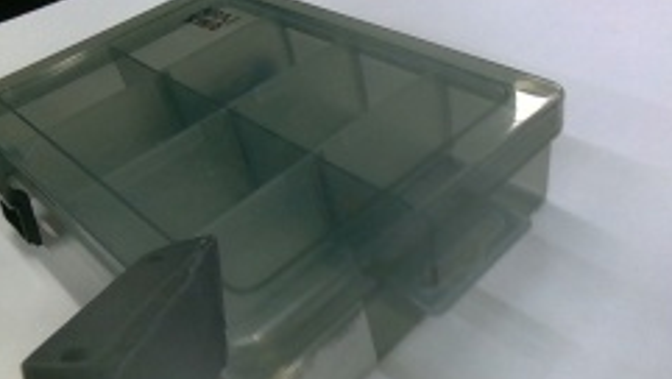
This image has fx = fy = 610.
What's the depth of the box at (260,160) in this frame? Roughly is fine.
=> 9 in from the camera.
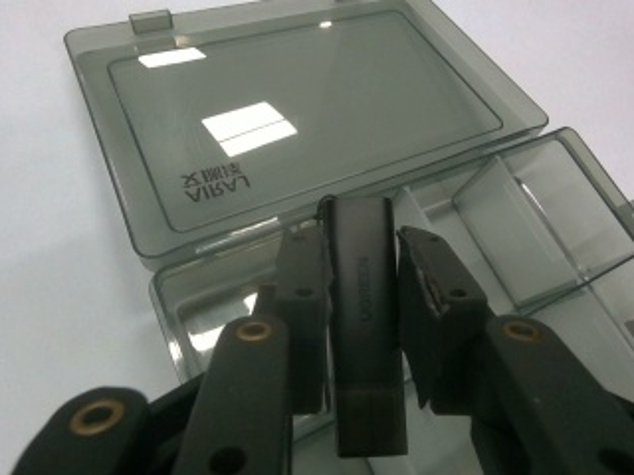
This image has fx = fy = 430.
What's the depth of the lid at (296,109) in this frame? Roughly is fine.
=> 9 in from the camera.
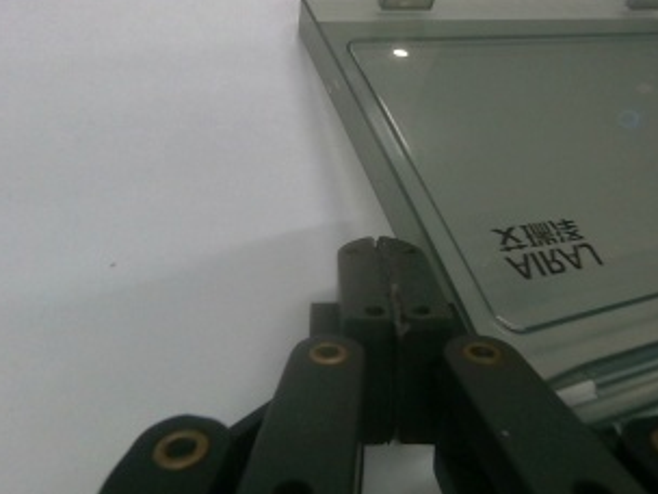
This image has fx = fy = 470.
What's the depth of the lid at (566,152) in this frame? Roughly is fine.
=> 6 in from the camera.
